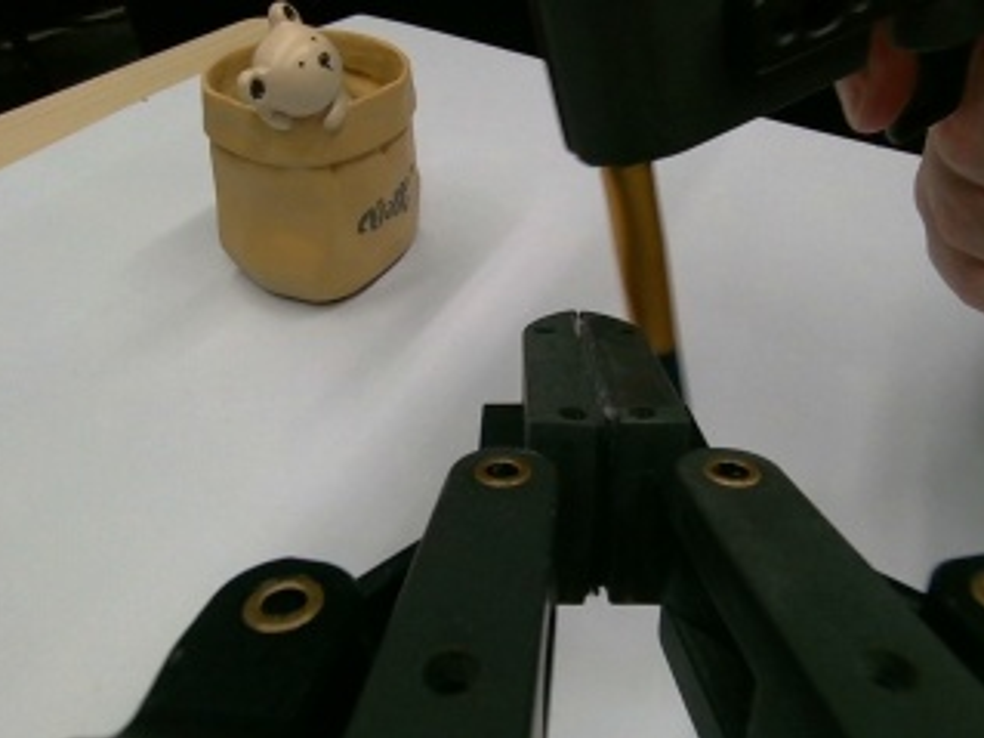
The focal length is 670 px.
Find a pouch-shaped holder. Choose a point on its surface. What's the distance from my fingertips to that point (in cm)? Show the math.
Where the fingertips would meet: at (593, 383), depth ≈ 11.2 cm
Pouch-shaped holder: at (319, 189), depth ≈ 23.4 cm
Forward = object depth − fingertip depth = 23.4 − 11.2 = 12.2 cm
Right of the fingertips ≈ -8.5 cm
Down from the fingertips ≈ -6.5 cm
Straight-line distance = √(forward² + right² + down²) = √(12.2² + (-8.5)² + (-6.5)²) = 16.2 cm
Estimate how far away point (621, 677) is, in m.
0.18
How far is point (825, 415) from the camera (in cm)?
24.9
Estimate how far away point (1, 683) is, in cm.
16.5
